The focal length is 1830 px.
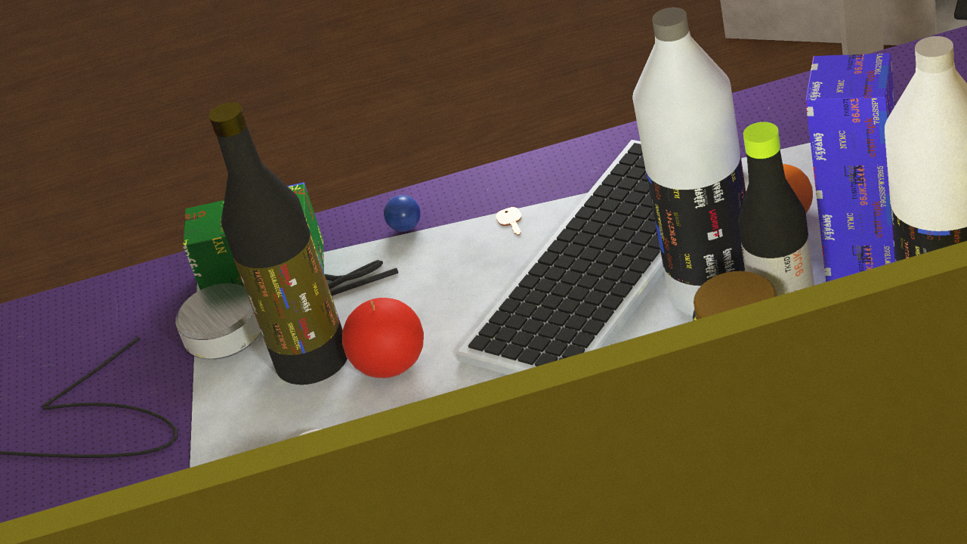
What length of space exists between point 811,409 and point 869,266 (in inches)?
27.04

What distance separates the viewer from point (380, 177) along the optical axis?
11.210 ft

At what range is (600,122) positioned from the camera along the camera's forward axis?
3.409 metres

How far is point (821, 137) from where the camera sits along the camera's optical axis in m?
1.637

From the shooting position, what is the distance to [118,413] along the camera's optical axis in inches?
71.56

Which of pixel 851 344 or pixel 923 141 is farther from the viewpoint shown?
pixel 923 141

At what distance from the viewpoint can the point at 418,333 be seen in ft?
5.731

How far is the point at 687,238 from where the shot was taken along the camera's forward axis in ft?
5.542

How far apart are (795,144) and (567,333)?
366 mm

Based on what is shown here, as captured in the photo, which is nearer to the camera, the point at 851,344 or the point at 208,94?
the point at 851,344

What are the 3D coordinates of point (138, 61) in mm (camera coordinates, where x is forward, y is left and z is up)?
(3934, 742, 452)

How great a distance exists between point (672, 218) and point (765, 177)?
0.424 ft

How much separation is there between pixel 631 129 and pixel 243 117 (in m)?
0.534

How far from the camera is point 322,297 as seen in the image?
1.749 m

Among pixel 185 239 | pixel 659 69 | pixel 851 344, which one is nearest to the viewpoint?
pixel 851 344

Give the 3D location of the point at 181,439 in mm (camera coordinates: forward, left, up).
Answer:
(1769, 292, -162)

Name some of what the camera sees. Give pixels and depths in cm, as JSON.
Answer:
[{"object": "can", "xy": [217, 322], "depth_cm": 183.8}, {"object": "box", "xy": [851, 159], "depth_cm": 164.6}]

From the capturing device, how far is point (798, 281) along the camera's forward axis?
1.638 meters
